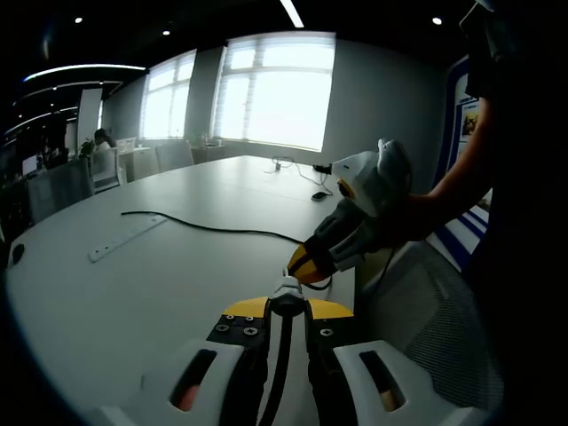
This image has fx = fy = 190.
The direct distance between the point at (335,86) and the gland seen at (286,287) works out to 2.44 m.
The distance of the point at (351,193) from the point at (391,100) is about 2.30 m.
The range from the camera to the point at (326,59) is 1.81 m.
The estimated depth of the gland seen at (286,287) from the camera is 0.12 m.
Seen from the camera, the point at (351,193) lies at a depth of 0.18 m.
